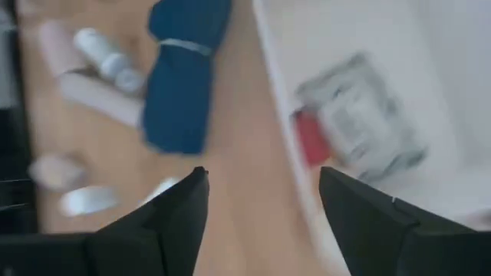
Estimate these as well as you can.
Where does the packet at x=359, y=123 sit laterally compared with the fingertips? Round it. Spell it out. Right seven inches.
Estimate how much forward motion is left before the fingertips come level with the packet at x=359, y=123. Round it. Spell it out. Eleven inches.
